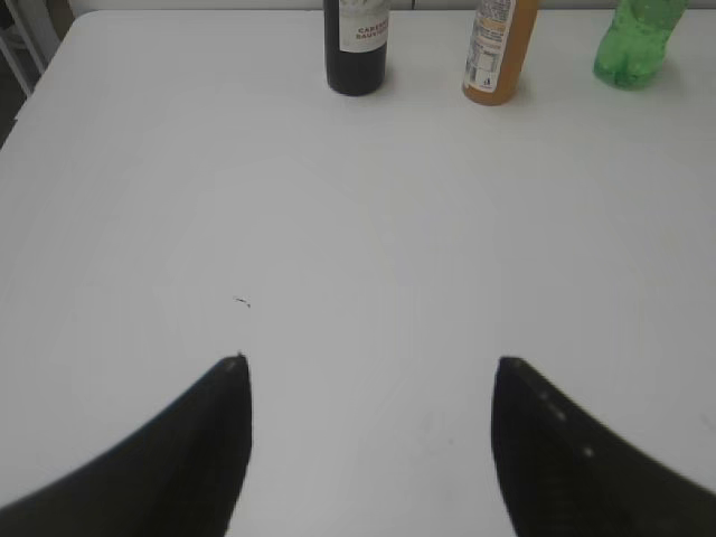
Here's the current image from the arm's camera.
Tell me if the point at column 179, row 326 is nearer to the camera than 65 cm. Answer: yes
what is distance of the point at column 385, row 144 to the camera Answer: Roughly 49.3 cm from the viewpoint.
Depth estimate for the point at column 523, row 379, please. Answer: Around 10.4 cm.
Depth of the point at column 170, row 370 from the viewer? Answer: 34.7 cm, roughly.
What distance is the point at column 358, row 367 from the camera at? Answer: About 35.0 cm.
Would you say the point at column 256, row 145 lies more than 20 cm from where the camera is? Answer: yes
